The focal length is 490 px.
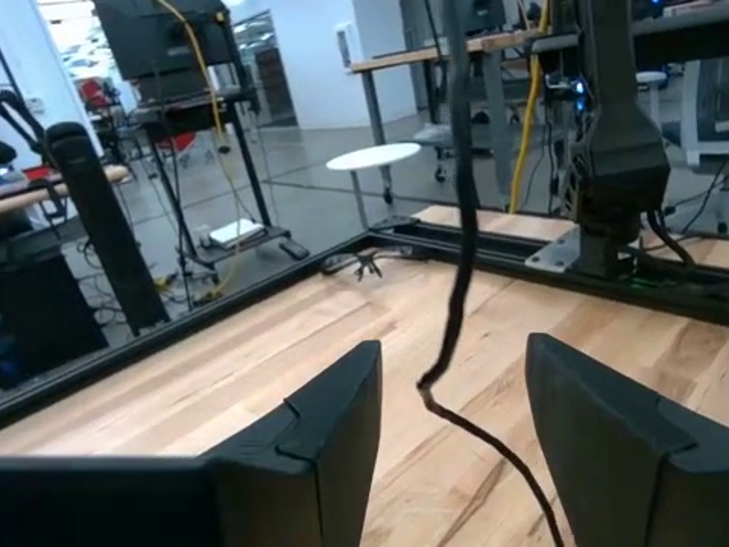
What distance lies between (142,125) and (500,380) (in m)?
2.61

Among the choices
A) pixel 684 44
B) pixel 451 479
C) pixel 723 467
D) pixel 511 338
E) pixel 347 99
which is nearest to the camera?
pixel 723 467

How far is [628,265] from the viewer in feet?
1.58

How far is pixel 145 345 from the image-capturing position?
1.947ft

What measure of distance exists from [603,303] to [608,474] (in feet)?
1.50

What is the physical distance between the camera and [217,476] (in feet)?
0.12

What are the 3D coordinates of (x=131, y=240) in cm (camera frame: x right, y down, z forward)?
(-84.2, -11.8, 186.1)

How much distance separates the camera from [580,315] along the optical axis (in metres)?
0.47

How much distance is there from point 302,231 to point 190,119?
93.9 centimetres

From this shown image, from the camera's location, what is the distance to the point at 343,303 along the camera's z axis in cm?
60.6

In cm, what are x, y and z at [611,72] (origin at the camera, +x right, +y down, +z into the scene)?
(22.0, -18.0, 42.1)

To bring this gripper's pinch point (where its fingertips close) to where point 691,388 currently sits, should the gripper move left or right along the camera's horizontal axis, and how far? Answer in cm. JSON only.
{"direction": "right", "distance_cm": 22.8}

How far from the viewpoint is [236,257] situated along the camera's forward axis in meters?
3.02

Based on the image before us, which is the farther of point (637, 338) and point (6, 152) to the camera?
point (6, 152)

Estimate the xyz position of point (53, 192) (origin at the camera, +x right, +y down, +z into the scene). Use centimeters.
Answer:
(-124.3, -32.6, 208.0)

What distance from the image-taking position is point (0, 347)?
88.01 inches

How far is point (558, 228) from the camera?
66.1 centimetres

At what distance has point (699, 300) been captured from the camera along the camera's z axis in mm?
416

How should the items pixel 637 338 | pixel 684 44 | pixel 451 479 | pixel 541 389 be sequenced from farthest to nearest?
pixel 684 44 > pixel 637 338 > pixel 451 479 > pixel 541 389

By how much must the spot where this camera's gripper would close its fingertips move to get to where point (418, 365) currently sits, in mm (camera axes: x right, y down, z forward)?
(31, 66, 348)

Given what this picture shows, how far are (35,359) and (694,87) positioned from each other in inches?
119.58

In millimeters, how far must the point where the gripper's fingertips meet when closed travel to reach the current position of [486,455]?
264

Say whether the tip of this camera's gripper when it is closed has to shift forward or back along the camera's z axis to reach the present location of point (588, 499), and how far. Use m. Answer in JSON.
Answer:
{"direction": "back", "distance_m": 0.033}

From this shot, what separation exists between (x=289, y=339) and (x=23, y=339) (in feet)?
7.30

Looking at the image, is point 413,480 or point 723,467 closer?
point 723,467

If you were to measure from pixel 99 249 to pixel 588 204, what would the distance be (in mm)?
1779

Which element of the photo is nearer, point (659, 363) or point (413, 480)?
point (413, 480)
